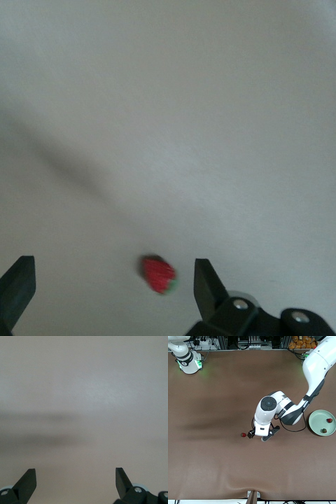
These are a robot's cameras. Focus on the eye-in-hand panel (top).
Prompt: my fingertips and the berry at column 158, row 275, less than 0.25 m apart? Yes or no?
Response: Yes.

